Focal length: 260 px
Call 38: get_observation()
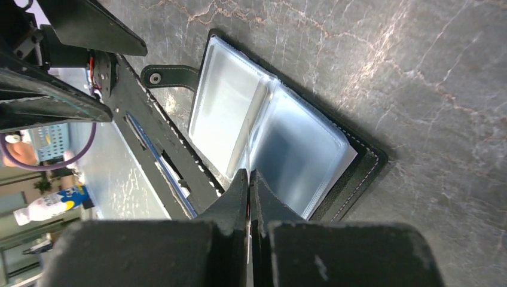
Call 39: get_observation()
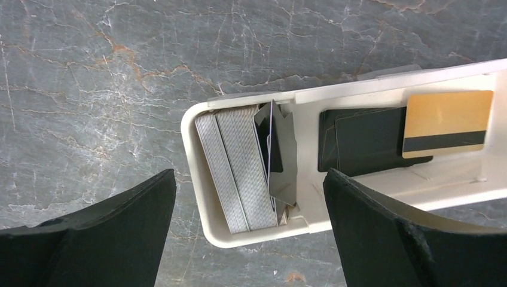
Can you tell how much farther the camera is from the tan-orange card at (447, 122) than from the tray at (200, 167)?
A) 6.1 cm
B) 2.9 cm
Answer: A)
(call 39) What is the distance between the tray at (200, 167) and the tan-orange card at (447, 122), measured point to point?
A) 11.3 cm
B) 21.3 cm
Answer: B)
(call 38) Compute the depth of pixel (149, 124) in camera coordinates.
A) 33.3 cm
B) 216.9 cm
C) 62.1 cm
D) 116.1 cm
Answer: A)
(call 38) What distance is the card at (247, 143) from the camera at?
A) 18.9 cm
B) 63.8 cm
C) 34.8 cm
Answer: A)
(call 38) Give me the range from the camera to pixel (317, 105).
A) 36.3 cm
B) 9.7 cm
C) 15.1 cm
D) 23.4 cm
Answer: C)
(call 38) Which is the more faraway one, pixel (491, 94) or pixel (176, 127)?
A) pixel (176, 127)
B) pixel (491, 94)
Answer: A)
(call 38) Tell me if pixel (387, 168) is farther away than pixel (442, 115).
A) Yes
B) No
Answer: A)
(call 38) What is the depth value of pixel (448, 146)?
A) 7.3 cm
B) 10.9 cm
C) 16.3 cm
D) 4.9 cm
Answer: B)
